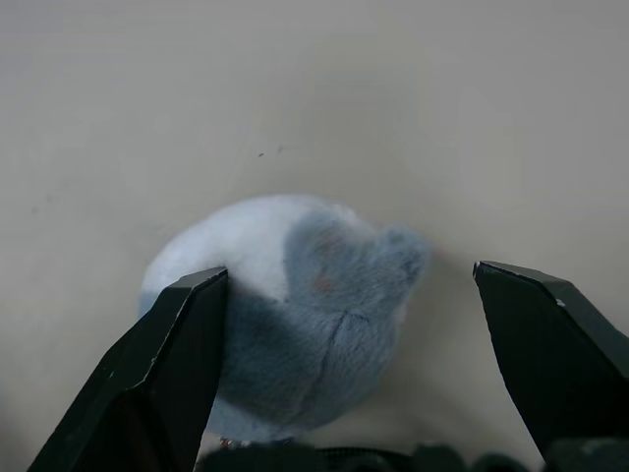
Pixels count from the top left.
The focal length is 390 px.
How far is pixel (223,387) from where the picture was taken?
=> 3.5 in
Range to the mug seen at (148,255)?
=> I don't see the mug anywhere in the frame.
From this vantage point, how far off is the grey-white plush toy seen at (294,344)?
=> 3.4 in
